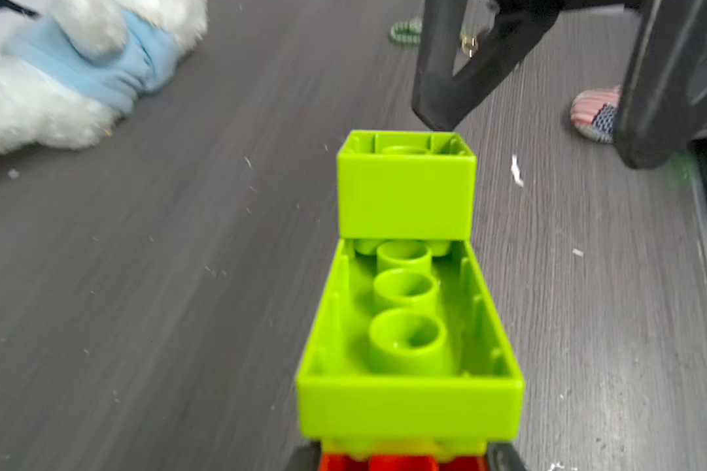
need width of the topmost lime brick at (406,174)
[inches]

1.2 inches.

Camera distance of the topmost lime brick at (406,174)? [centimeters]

9.5 centimeters.

